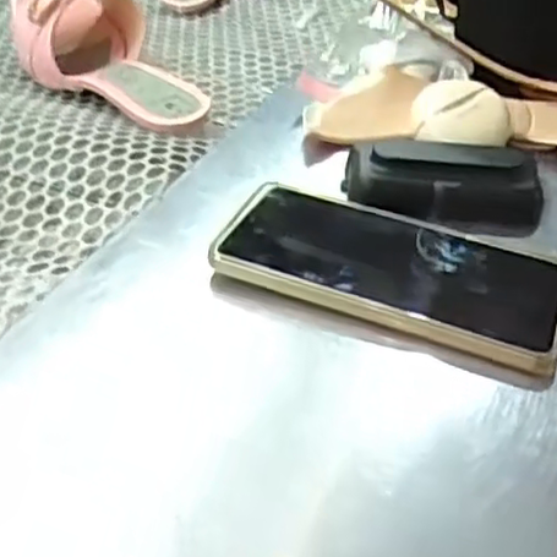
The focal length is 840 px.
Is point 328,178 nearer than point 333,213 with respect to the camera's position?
No

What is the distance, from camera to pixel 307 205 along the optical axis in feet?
1.46

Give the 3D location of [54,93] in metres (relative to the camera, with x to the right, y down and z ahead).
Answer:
(-0.166, -0.137, 0.612)

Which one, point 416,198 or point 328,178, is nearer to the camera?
point 416,198

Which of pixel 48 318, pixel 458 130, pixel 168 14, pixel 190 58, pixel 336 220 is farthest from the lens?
pixel 168 14

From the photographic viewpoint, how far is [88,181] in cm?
49.6

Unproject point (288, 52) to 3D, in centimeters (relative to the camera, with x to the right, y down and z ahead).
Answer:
(0.8, -19.3, 70.7)

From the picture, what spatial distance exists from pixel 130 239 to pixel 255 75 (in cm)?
27.9

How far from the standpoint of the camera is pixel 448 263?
1.355 ft

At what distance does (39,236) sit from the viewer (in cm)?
47.2

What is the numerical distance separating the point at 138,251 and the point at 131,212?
0.04 metres

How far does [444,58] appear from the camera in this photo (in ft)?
1.90

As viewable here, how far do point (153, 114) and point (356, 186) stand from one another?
16.4 centimetres

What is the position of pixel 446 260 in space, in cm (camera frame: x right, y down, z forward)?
(8.3, -0.9, 41.4)

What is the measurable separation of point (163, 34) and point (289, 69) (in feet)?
0.42

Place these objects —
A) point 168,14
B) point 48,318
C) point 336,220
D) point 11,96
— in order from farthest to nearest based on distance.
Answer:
point 168,14, point 11,96, point 336,220, point 48,318

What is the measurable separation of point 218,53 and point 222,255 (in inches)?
13.63

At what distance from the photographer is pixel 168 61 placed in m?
0.69

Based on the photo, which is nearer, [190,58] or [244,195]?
[244,195]

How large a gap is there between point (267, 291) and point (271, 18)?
44.8 cm

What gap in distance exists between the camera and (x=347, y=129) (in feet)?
1.72

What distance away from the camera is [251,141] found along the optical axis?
52.8 cm

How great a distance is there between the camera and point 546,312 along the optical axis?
38.7cm
